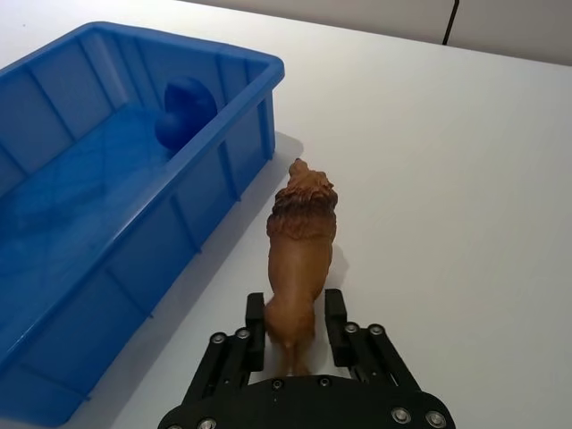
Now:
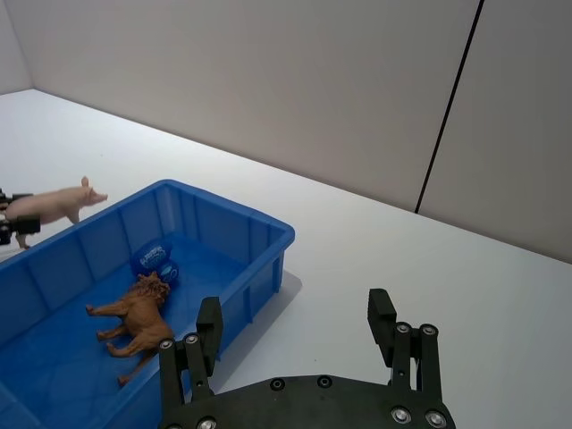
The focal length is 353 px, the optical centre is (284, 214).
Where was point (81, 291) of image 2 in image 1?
[11, 189]
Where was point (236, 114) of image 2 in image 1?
out of view
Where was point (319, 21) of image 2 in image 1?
out of view
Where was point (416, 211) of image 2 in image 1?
[445, 42]
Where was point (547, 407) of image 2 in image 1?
out of view
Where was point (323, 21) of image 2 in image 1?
out of view
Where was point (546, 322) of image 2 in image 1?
out of view
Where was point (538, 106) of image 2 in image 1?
out of view
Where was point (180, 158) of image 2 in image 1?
[129, 18]
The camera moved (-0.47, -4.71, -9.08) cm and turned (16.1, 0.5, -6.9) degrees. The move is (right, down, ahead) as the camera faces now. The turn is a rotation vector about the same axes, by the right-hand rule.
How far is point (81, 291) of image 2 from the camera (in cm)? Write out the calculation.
In image 1: (11, 189)
Lens distortion: small
With the camera's turn undone = (11, 189) rotated by (-16.1, -0.5, 6.9) degrees = (3, 255)
Disparity in x = 3 − 81 = -78 px
Pixels from centre = 3 − 284 = -281 px
Depth = (focal length × move right − pixels from centre × move ahead) / disparity = (353 × (-0.47) − (-281) × (-9.08)) / (-78) = (-165.91 − 2551.48) / (-78) = -2717.39 / (-78) = 34.8 cm
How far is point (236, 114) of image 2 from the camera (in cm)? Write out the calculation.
In image 1: out of view, so can't triangulate
Depth ≈ 60.1 cm
